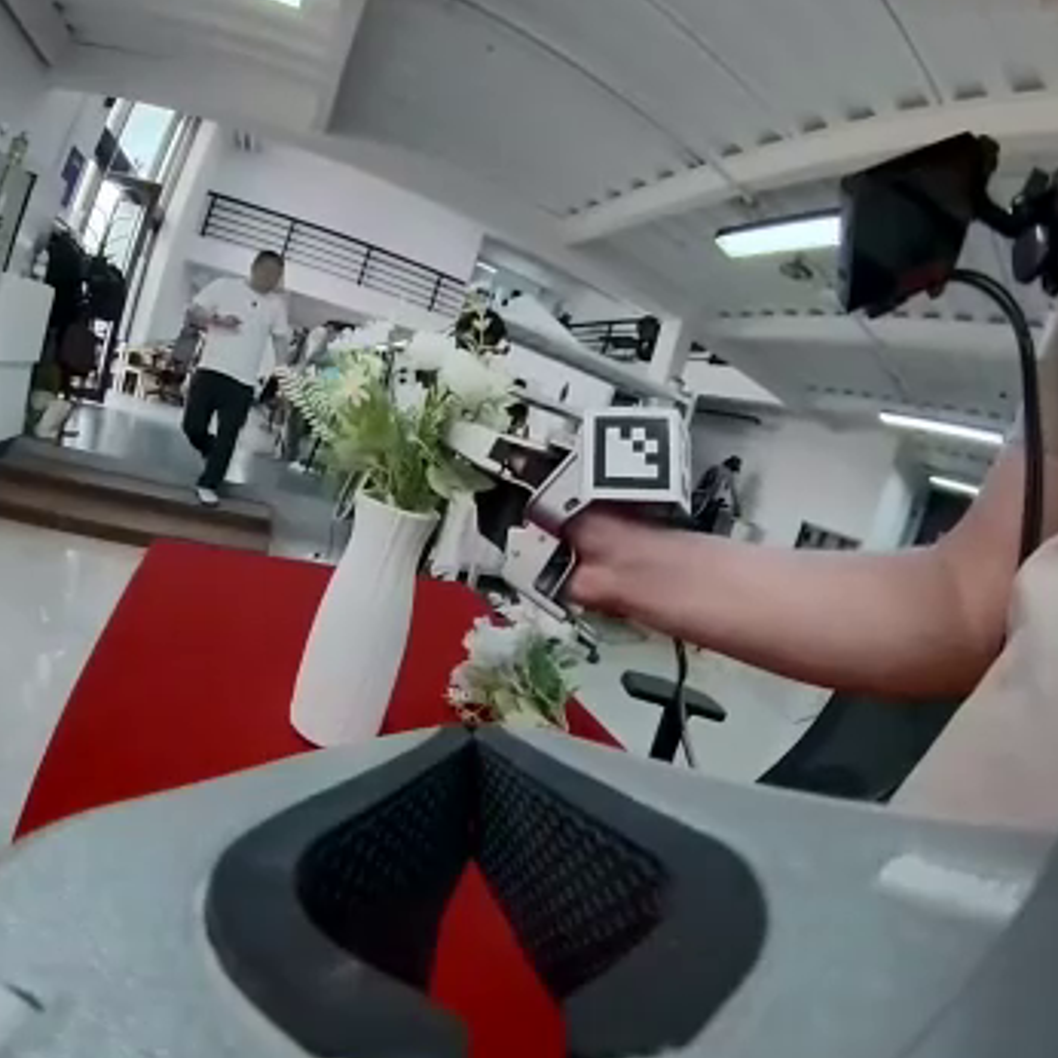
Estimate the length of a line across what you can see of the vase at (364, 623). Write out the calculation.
Physical span ≈ 8.0 cm
Endpoints: (320, 611), (409, 636)
Apparent span = sqrt((409 - 320)^2 + (636 - 611)^2) = 92 px
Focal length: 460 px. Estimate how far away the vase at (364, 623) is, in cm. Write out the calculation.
Distance = focal length * physical span / apparent span = 460 * 8.0 / 92 = 40.0 cm
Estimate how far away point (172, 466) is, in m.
3.022
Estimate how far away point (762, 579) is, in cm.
27.1
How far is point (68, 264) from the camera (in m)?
2.350
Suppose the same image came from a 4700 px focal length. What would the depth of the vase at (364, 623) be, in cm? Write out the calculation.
Distance = focal length * physical span / apparent span = 4700 * 8.0 / 92 = 408.7 cm
